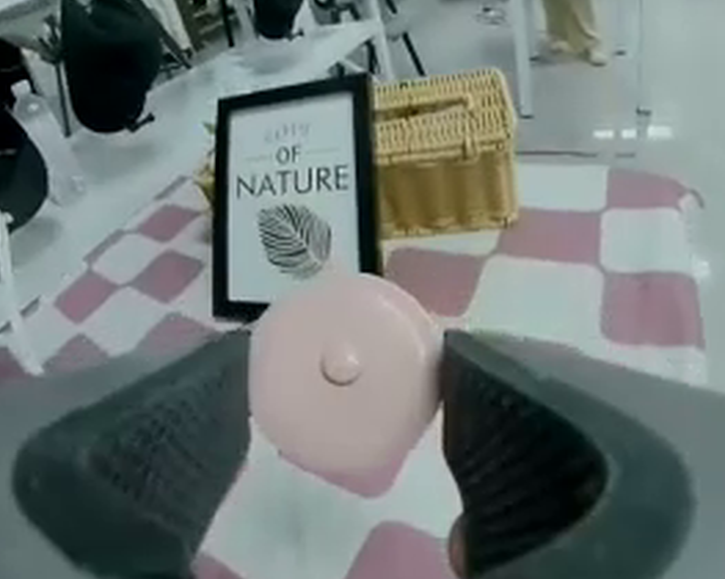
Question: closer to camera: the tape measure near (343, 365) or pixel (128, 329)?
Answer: the tape measure near (343, 365)

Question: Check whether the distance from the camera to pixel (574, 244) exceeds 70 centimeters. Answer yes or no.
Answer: no

